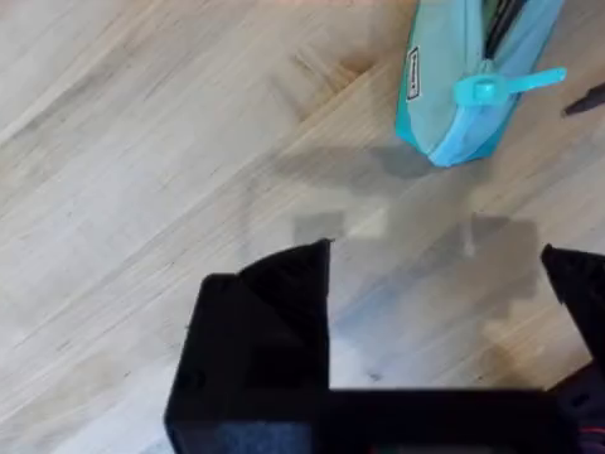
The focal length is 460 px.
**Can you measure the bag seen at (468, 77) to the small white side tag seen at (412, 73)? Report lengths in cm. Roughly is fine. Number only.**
6

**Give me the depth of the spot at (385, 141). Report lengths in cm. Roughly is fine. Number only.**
36

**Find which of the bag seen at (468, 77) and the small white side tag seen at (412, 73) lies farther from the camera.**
small white side tag

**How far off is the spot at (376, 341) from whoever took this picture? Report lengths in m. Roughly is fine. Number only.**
0.37

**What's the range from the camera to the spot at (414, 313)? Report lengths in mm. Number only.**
364

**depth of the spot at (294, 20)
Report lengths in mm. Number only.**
363

